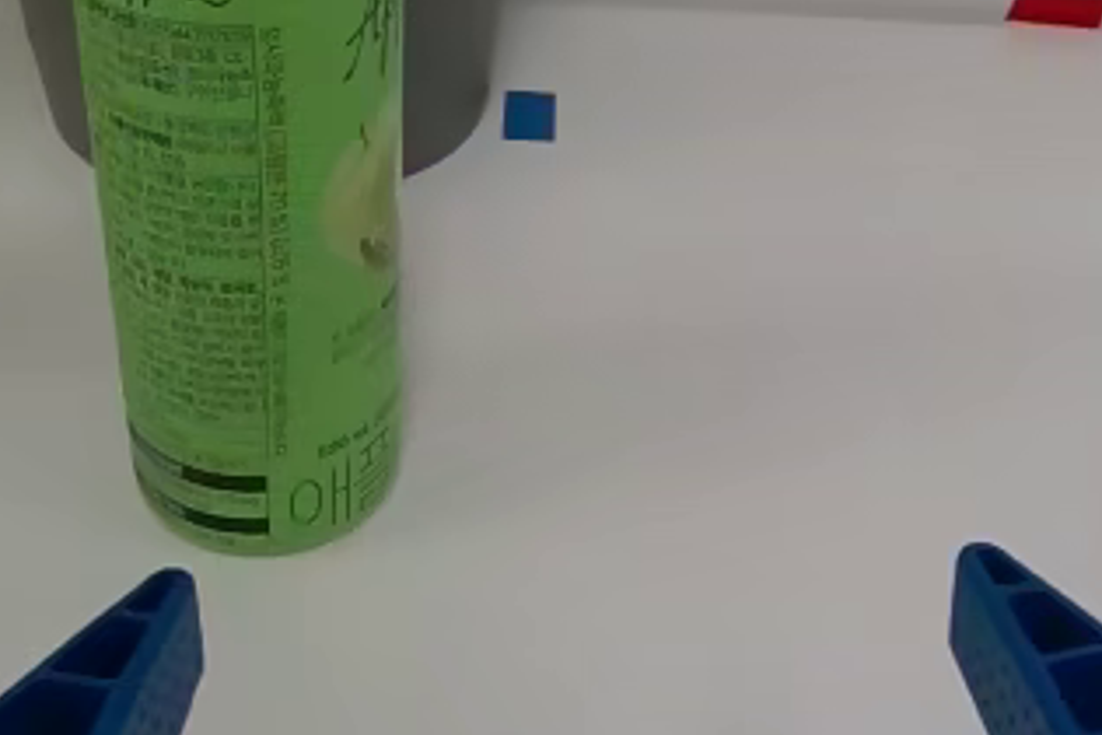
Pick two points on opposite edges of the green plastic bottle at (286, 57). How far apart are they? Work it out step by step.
True span ~ 6.0 cm
Opposite edges: (82, 57), (400, 57)
Apparent span = 400 - 82 = 318 px
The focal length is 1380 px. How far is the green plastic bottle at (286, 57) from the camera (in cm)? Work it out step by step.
Depth = focal length * true span / apparent span = 1380 * 6.0 / 318 = 26.0 cm
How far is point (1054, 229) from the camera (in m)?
0.473
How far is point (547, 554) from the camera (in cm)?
32.7
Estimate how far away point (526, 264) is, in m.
0.428
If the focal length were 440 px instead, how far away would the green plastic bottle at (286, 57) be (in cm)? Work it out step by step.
Depth = focal length * true span / apparent span = 440 * 6.0 / 318 = 8.3 cm
